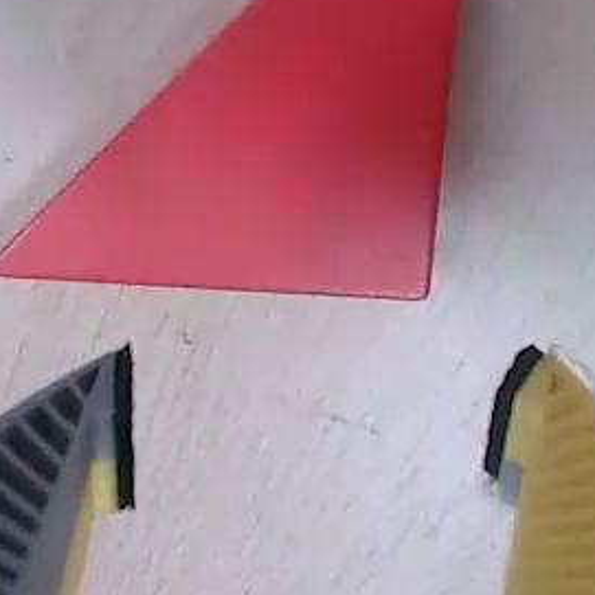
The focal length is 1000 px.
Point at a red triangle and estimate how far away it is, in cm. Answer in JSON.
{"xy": [282, 170], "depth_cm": 14.6}
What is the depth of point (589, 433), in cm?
11.3
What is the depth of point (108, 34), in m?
0.149
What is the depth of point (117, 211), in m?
0.154
